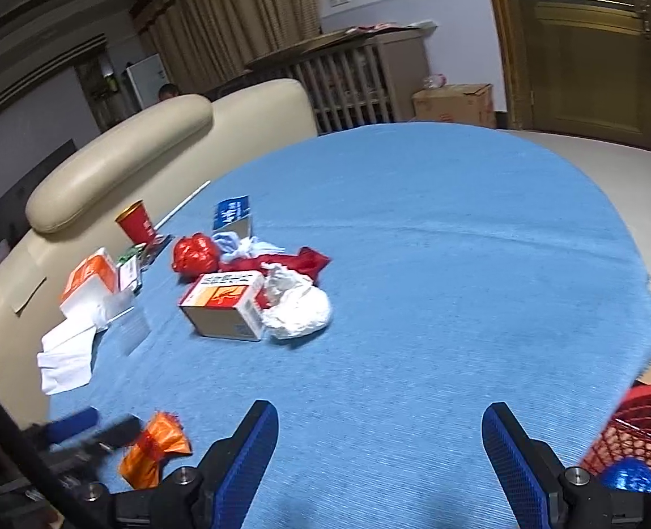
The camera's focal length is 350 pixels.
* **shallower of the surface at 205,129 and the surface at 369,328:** the surface at 369,328
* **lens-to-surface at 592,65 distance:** 60.6 inches
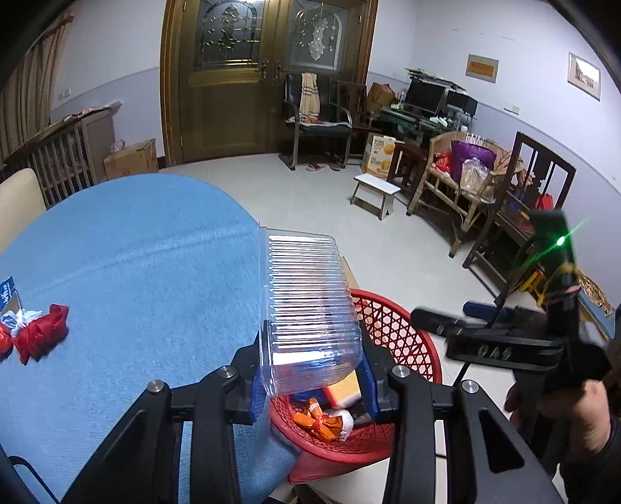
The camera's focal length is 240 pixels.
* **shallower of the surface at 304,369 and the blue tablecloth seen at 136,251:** the surface at 304,369
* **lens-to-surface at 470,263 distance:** 51.2 inches
